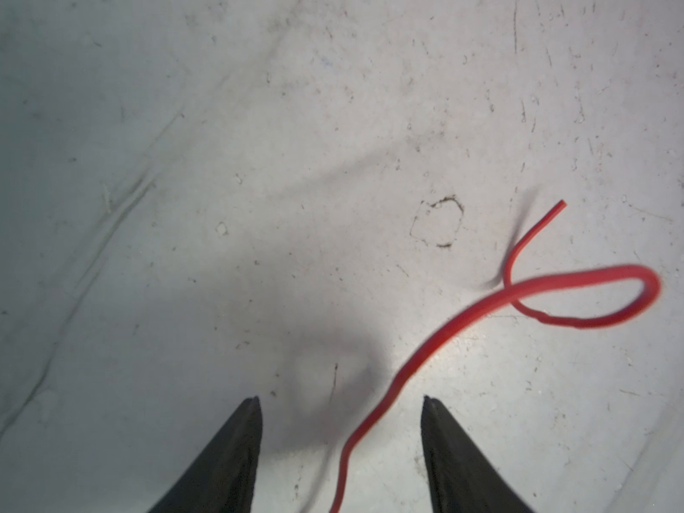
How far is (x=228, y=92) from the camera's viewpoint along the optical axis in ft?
0.33

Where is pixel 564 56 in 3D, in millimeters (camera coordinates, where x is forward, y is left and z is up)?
(126, -98, 83)

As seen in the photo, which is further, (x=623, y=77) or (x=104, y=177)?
(x=623, y=77)

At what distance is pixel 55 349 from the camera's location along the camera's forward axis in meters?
0.09

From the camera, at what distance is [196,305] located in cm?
10.2

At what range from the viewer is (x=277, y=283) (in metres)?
0.11

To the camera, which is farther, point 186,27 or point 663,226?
point 663,226

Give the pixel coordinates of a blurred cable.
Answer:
(585, 276)

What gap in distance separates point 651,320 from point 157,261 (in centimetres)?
21.7

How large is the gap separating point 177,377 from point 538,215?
15.5cm

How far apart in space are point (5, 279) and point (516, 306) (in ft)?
0.61

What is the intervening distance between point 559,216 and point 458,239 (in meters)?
0.05

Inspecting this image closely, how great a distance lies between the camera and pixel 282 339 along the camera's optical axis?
10.7 centimetres

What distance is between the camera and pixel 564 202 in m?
0.13

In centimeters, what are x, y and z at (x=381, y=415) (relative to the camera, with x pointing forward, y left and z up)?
(11.5, -1.6, -5.9)

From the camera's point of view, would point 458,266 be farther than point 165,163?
Yes

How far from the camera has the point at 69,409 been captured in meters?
0.10

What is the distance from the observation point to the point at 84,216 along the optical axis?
0.310ft
